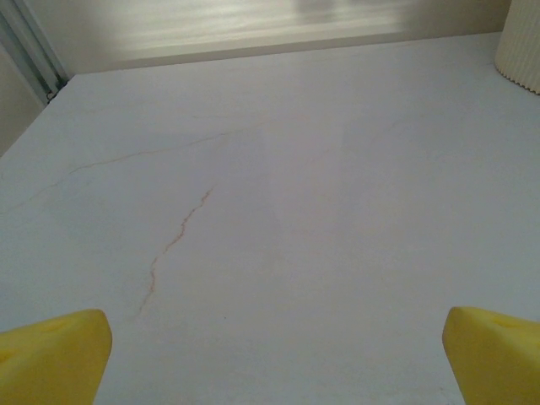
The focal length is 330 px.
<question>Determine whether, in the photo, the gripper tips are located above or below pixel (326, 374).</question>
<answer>In the photo, the gripper tips are above pixel (326, 374).</answer>
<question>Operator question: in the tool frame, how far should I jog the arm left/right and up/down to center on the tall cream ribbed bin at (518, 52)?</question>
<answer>Move 20.7 centimetres right and 6.5 centimetres up.</answer>
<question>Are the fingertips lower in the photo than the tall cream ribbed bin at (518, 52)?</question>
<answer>Yes.</answer>
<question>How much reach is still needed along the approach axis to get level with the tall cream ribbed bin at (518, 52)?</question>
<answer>23.9 centimetres or so.</answer>
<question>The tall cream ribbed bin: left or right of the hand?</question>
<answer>That's right.</answer>
